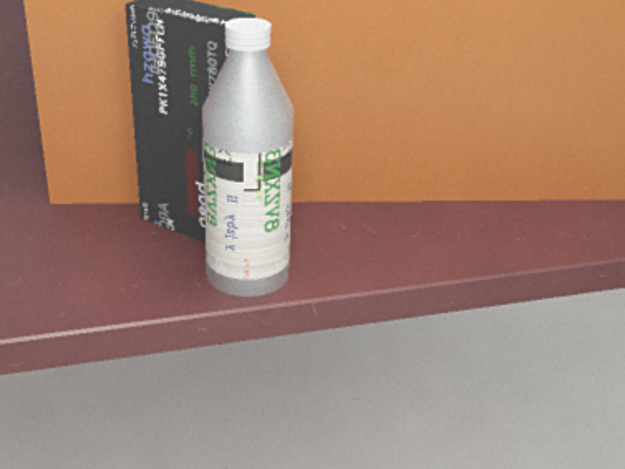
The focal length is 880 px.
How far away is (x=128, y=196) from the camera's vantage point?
0.77 metres

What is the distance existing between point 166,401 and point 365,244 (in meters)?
1.15

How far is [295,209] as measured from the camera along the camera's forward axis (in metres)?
0.77

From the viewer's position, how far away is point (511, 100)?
751 millimetres

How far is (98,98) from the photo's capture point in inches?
28.30

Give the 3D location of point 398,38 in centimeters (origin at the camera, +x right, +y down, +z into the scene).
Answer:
(6.9, -15.7, 71.6)

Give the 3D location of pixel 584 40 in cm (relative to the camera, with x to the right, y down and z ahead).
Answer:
(21.9, -15.6, 73.0)

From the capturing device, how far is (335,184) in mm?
777

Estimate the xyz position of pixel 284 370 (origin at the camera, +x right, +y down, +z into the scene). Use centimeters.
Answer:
(-6.0, 29.0, 187.2)

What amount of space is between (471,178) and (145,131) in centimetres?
28.8

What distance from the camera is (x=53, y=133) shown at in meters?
0.73

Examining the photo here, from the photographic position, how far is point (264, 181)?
0.60 m

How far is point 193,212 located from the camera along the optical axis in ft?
2.31

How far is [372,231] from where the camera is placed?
741mm
